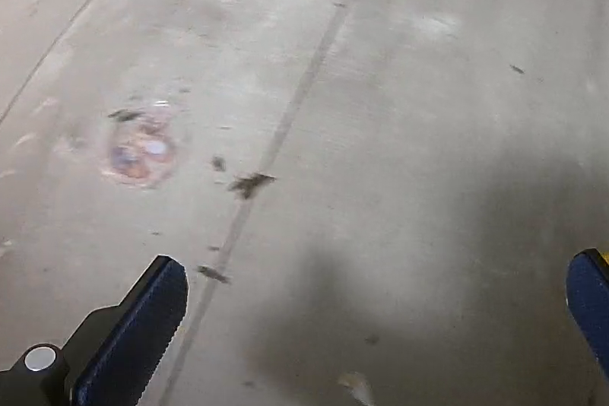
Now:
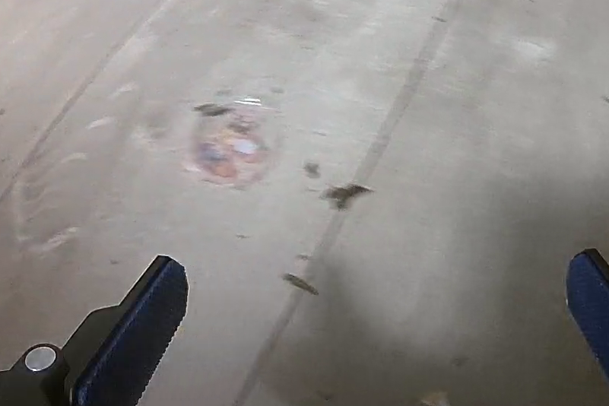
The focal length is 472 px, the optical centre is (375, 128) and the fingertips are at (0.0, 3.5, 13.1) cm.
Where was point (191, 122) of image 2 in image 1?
[106, 129]
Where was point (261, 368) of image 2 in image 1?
[184, 359]
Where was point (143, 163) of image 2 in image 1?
[65, 173]
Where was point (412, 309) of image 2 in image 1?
[320, 291]
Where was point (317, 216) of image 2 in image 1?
[224, 208]
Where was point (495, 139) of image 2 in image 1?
[396, 117]
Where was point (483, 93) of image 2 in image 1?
[383, 73]
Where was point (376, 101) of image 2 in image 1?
[278, 91]
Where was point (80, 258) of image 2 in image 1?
[15, 269]
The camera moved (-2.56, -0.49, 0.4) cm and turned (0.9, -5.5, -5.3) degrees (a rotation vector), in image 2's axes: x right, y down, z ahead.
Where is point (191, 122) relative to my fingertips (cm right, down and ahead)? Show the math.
In image 1: (106, 129)
Lens distortion: too large to triangulate
Depth by eye ≈ 22.5 cm
Right of the camera ≈ -9.2 cm
Down from the camera ≈ -0.3 cm
Offset = (right, down, depth) − fingertips = (-9.2, -0.3, 22.5) − (0.0, 3.5, 13.1) = (-9.2, -3.8, 9.4) cm
Is that point where the fingertips would close? no
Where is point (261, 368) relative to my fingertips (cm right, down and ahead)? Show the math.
In image 1: (184, 359)
Lens distortion: too large to triangulate
Depth by eye ≈ 16.5 cm
Right of the camera ≈ -4.5 cm
Down from the camera ≈ 9.5 cm
Offset = (right, down, depth) − fingertips = (-4.5, 9.5, 16.5) − (0.0, 3.5, 13.1) = (-4.5, 6.0, 3.4) cm
Is that point where the fingertips would close? no
